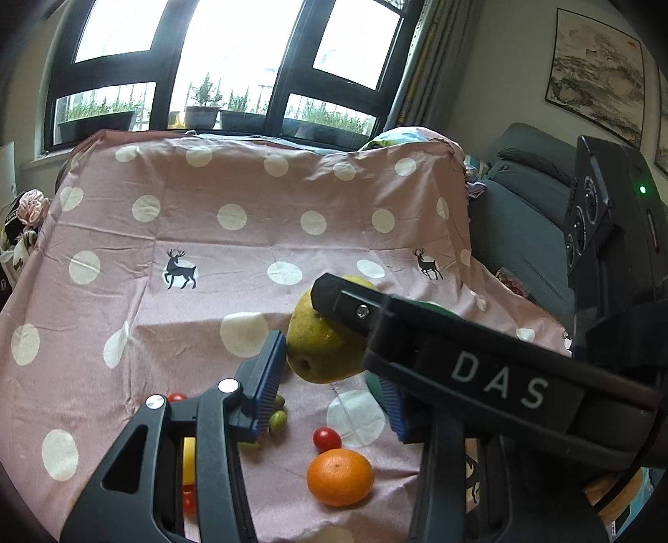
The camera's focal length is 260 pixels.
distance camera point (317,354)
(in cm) Approximately 10.8 centimeters.
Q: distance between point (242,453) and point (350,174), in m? Approximately 0.684 meters.
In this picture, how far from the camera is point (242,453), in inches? Approximately 8.1 inches.
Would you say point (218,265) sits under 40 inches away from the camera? Yes.
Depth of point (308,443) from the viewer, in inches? Approximately 9.3 inches.
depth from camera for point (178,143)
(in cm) Approximately 48.9 centimeters.
